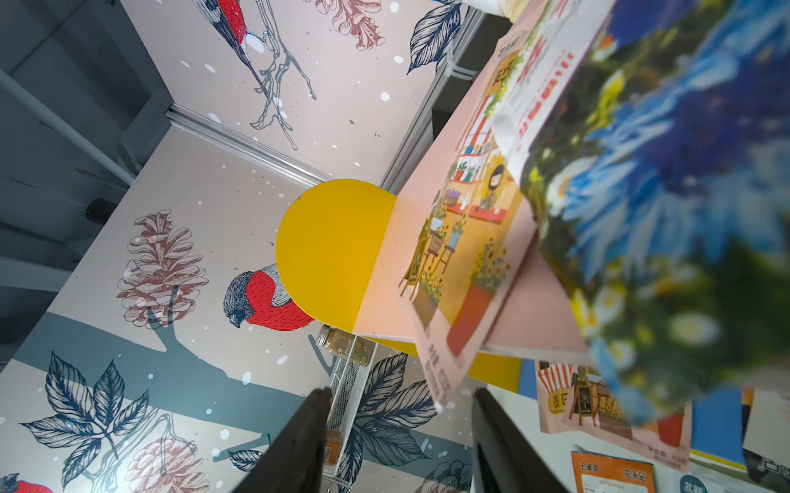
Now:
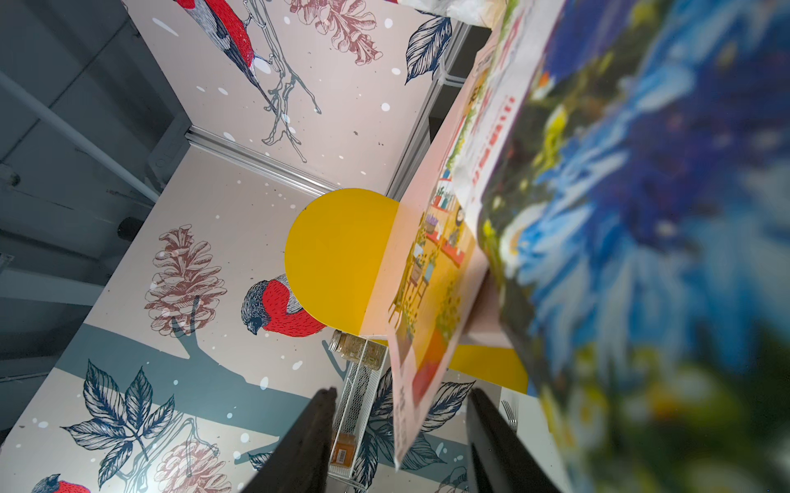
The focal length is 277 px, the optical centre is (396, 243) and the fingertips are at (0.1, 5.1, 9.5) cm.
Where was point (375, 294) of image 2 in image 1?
[371, 289]
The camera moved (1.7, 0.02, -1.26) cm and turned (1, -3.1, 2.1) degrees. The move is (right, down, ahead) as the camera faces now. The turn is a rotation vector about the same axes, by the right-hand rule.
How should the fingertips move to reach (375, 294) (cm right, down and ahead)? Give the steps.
Match in image 1: (371, 289)
Lens distortion: small
With the camera's turn undone = (371, 289) rotated by (-1, 3.1, -2.1) degrees = (388, 294)
Shift in x = 388 − 375 = 13 px
Pixels from centre = 388 − 396 = -8 px
Depth = (focal length × move right − pixels from centre × move ahead) / shift = (277 × 1.7 − (-8) × (-1.26)) / 13 = (470.9 − 10.08) / 13 = 460.82 / 13 = 35.4 cm
Right of the camera ≈ -2.7 cm
Down from the camera ≈ 6.1 cm
From the fingertips = (right, down, depth) − fingertips = (-2.7, 6.1, 35.4) − (0.1, 5.1, 9.5) = (-2.8, 1.0, 25.9) cm
Would closing now pinch that exact spot? no
